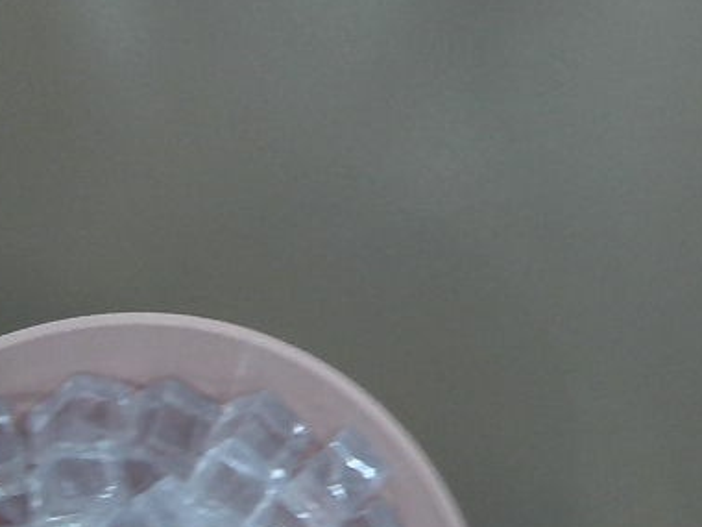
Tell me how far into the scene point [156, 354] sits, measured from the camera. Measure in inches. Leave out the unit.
10.2

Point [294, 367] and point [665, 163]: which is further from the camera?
point [665, 163]

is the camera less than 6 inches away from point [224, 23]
no

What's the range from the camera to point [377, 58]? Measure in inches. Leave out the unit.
15.9

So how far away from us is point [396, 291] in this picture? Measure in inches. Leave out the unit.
14.4

